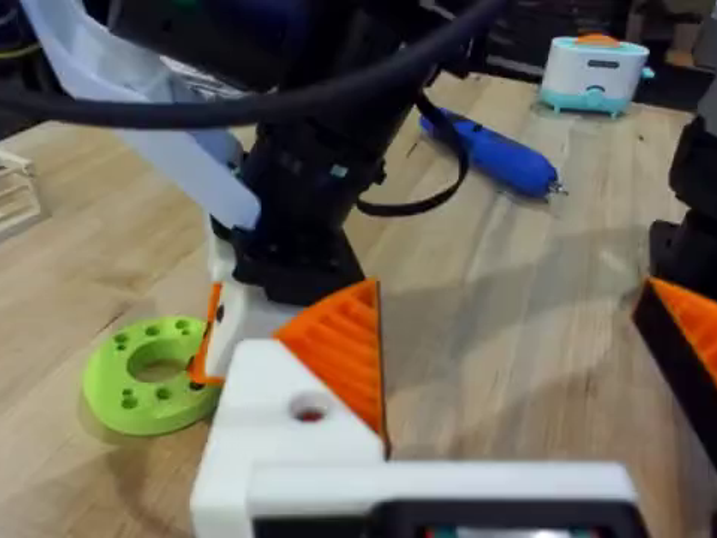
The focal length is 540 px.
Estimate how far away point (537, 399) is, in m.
0.367
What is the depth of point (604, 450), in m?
0.338
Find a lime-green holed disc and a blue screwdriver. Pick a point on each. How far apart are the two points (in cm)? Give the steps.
Lime-green holed disc: pixel (142, 408), depth ≈ 31.5 cm
Blue screwdriver: pixel (517, 166), depth ≈ 57.4 cm
Difference across the image ≈ 34.0 cm
Depth difference = 57.4 − 31.5 = 25.9 cm
Straight-line distance = √(difference across the image² + depth difference²) = √(34.0² + 25.9²) = 42.7 cm
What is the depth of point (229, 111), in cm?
14.3
